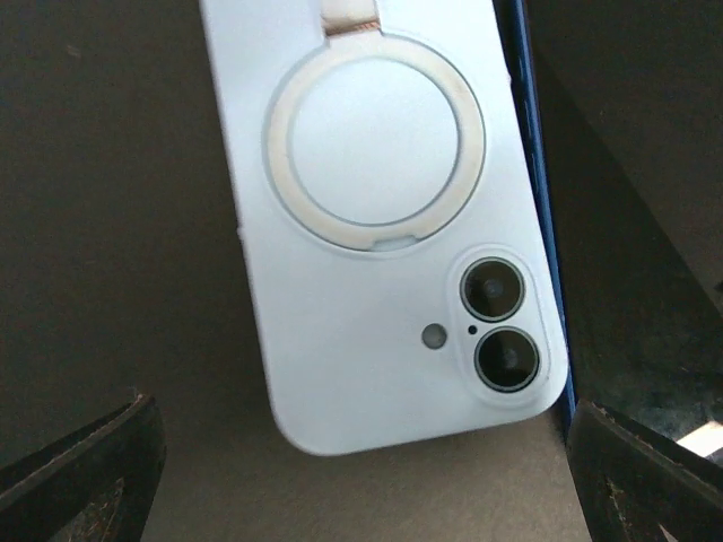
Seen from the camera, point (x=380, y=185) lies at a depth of 111 mm.
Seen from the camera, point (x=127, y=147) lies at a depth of 124 mm.
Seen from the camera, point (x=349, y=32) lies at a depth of 112 mm.
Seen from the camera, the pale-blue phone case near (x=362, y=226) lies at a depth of 110 mm.
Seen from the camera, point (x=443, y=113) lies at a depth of 111 mm.
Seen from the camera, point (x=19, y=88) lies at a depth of 126 mm.
